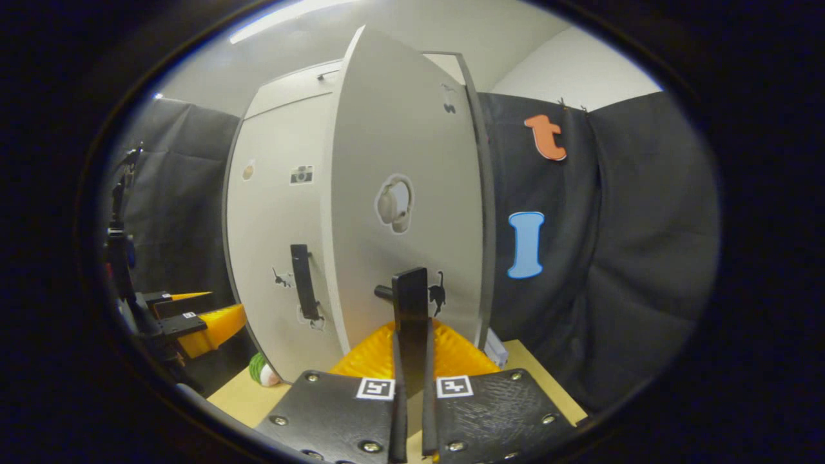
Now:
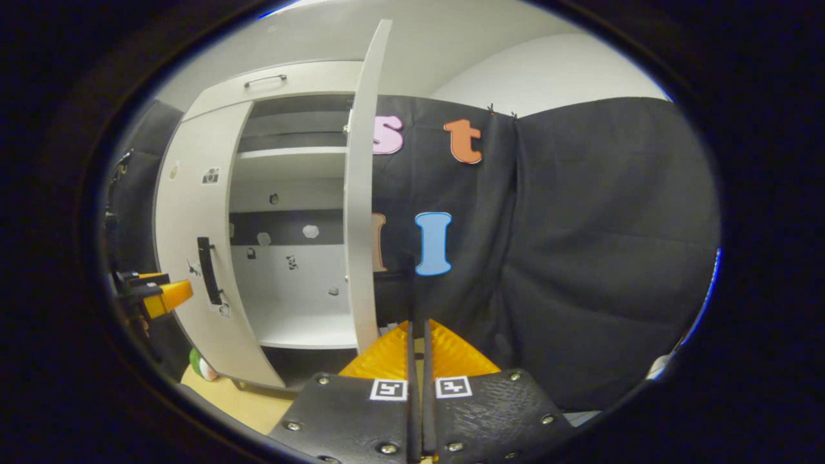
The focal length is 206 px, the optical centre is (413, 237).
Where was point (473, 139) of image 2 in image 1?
[555, 135]
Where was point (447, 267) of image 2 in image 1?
[538, 269]
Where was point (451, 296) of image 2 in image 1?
[540, 299]
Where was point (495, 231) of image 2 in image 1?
[584, 231]
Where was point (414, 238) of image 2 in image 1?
[508, 240]
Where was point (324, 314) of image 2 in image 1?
hidden
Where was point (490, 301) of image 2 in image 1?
[574, 305]
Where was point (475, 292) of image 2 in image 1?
[561, 295]
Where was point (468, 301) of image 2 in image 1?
[554, 305]
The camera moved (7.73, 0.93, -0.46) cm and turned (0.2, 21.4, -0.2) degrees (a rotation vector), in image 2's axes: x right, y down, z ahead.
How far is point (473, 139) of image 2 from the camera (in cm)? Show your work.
In image 1: (555, 135)
Lens distortion: too large to triangulate
Estimated depth ≈ 99.8 cm
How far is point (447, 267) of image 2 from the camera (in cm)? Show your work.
In image 1: (538, 269)
Lens distortion: too large to triangulate
Estimated depth ≈ 104.1 cm
